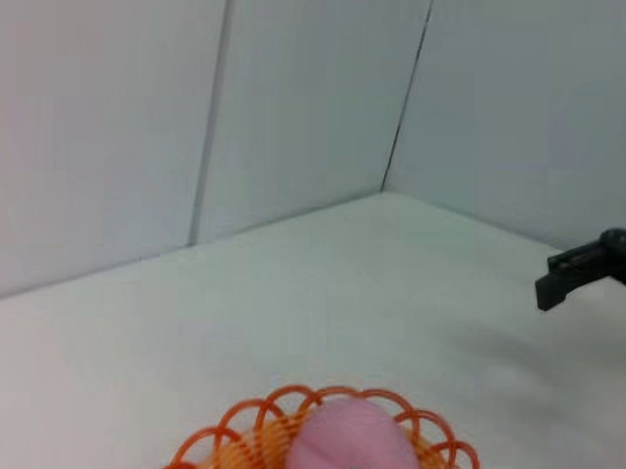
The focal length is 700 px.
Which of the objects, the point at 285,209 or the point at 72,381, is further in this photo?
the point at 285,209

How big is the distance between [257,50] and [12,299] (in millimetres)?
287

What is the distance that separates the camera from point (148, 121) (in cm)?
53.1

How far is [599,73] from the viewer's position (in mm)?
779

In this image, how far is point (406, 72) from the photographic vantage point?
2.837 feet

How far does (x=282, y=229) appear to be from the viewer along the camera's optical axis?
714mm

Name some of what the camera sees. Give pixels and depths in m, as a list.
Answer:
- basket [216,456]: 0.342 m

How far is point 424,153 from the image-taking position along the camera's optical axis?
90.2cm

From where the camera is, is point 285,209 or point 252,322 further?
point 285,209

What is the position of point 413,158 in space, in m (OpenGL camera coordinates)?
(0.130, 0.098, -0.911)

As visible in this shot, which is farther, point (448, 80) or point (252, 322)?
point (448, 80)

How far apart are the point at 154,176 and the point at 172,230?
0.059 meters

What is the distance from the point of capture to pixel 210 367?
45.0 centimetres

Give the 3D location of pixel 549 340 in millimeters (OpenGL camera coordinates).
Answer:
(199, -90, -599)

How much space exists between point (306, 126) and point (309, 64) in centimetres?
6.5

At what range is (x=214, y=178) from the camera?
0.622 metres

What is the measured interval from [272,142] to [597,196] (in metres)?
0.392

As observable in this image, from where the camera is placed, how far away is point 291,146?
2.316 ft
